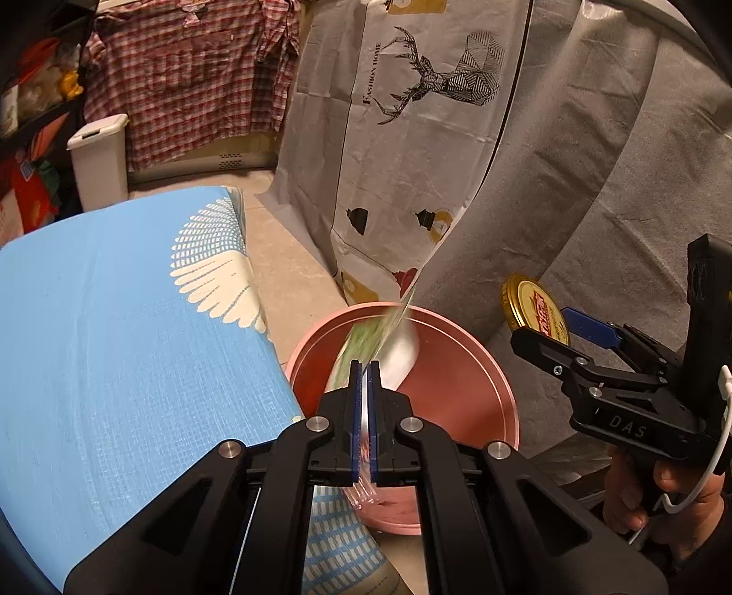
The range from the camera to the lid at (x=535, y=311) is 16.5 cm.
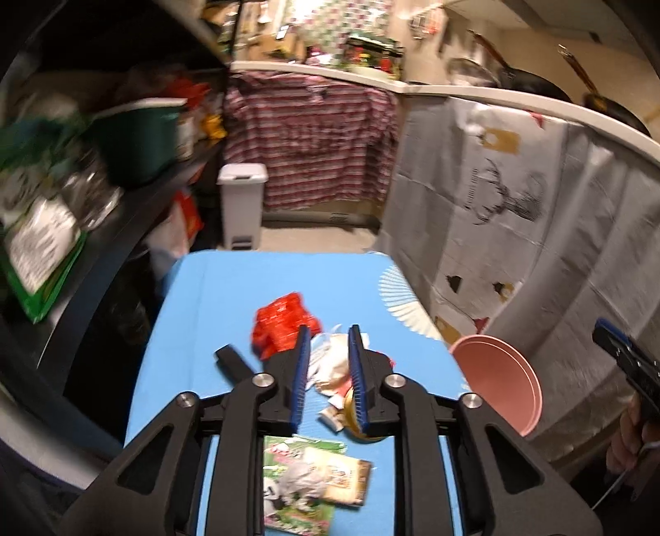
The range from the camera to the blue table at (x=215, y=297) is 39.4 cm.
